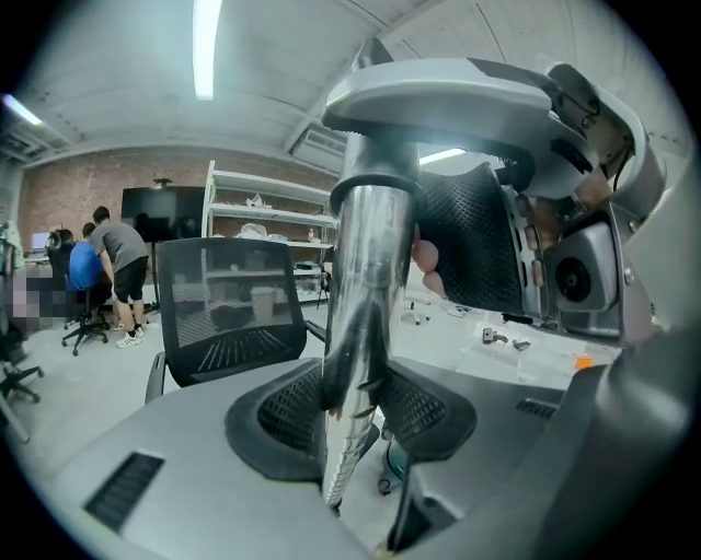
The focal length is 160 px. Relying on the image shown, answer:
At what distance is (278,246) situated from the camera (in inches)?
26.34

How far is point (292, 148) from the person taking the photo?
8.278 ft

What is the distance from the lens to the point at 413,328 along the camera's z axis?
2.248 metres

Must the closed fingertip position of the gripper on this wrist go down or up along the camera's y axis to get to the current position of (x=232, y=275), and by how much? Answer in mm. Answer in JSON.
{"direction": "up", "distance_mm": 67}

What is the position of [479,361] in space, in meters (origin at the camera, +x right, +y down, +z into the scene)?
(1.075, 0.691, 1.093)

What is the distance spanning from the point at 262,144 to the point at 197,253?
10.932ft

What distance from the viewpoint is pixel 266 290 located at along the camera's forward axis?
0.601 meters

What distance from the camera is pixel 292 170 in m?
2.739

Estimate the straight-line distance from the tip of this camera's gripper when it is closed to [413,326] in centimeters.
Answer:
250.2

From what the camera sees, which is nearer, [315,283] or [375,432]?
[375,432]

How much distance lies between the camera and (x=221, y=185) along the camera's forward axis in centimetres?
196.7

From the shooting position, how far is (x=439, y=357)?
1572 mm

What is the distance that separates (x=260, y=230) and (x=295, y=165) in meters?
1.603

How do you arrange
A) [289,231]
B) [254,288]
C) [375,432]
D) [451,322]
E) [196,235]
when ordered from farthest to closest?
[289,231] > [451,322] > [196,235] > [254,288] > [375,432]

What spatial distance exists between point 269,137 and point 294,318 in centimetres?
333.8

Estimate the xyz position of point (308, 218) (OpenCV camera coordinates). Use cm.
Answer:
(-64.0, -93.9, 244.7)

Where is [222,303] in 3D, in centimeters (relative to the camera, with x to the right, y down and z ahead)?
(-43.4, 8.5, 48.6)

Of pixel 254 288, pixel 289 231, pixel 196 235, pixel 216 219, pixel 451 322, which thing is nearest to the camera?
pixel 254 288

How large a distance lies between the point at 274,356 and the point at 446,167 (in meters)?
4.372

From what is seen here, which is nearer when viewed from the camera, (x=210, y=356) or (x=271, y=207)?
(x=210, y=356)

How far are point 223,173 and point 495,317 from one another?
5.172 meters

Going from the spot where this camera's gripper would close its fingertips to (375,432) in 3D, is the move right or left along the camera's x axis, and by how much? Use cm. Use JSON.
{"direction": "right", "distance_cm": 7.4}

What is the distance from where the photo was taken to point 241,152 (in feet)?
7.012

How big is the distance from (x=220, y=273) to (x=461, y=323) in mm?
3157

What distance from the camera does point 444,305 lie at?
3.421 metres

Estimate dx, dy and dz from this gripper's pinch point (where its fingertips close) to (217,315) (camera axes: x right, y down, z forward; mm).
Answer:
(-451, 70, 355)

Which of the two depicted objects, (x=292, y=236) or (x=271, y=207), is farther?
(x=292, y=236)
